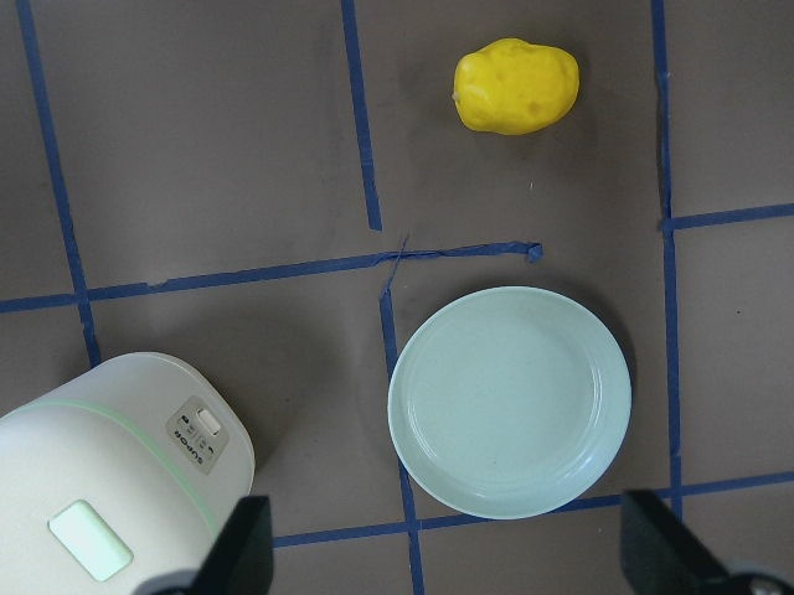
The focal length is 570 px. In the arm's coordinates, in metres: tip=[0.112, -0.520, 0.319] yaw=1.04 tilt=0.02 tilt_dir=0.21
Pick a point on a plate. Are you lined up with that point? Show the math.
Plate: pixel (511, 384)
Spot straight below the gripper: (409, 326)
Gap right in the picture ≈ 0.083 m
Gap up in the picture ≈ -0.050 m
Picture right, in the arm's axes = (cos(yaw), sin(yaw)) = (cos(1.04), sin(1.04)) = (0.506, 0.862)
Picture up, in the arm's axes = (-sin(yaw), cos(yaw)) = (-0.862, 0.506)
Move = gap right * picture right + gap up * picture up = 0.083 * (0.506, 0.862) + (-0.050) * (-0.862, 0.506) = (0.085, 0.046) m
Target = tip + move = (0.112, -0.520) + (0.085, 0.046) = (0.197, -0.474) m
Distance to move = sqrt(0.085^2 + 0.046^2) = 0.097 m
Lined up (within 0.02 m)? 0.097 >= 0.02, so no
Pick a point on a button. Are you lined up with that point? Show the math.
Button: pixel (205, 415)
Spot straight below the gripper: (409, 326)
Gap right in the picture ≈ -0.147 m
Gap up in the picture ≈ -0.048 m
Picture right, in the arm's axes = (cos(yaw), sin(yaw)) = (cos(1.04), sin(1.04)) = (0.506, 0.862)
Picture up, in the arm's axes = (-sin(yaw), cos(yaw)) = (-0.862, 0.506)
Move = gap right * picture right + gap up * picture up = -0.147 * (0.506, 0.862) + (-0.048) * (-0.862, 0.506) = (-0.033, -0.151) m
Target = tip + move = (0.112, -0.520) + (-0.033, -0.151) = (0.079, -0.671) m
Distance to move = sqrt((-0.033)^2 + (-0.151)^2) = 0.155 m
Lined up (within 0.02 m)? 0.155 >= 0.02, so no
